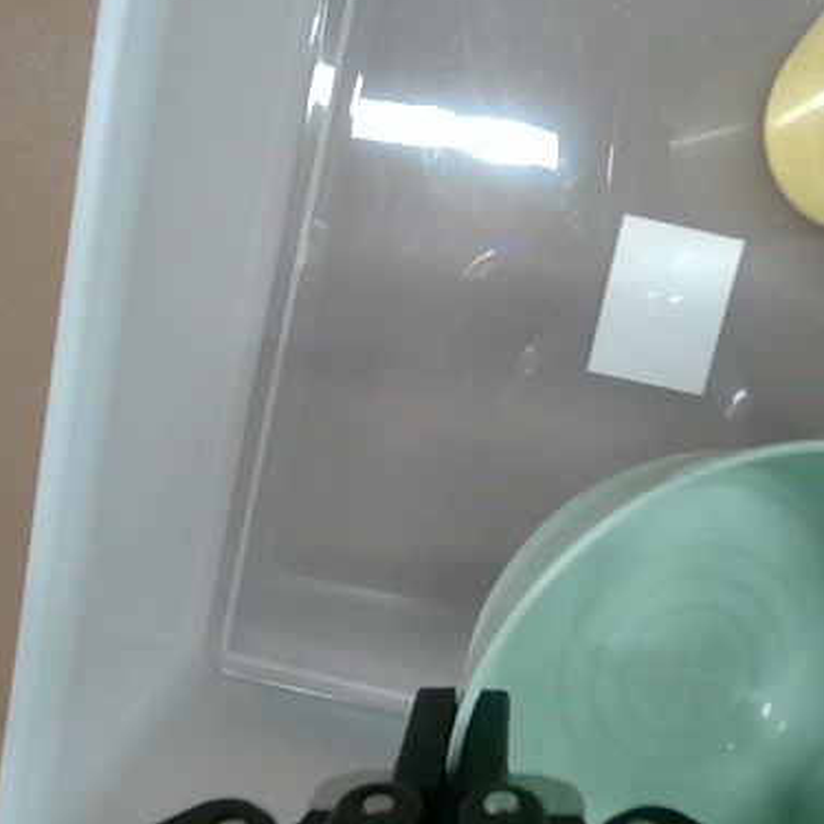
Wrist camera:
Operator: Determine whether the small white label located at 671,273 is narrower than 0.022 m.
1: Yes 2: No
Robot: 2
Operator: In this picture, how far from the camera is the small white label located at 671,273?
1: 0.079 m 2: 0.140 m 3: 0.246 m
Robot: 3
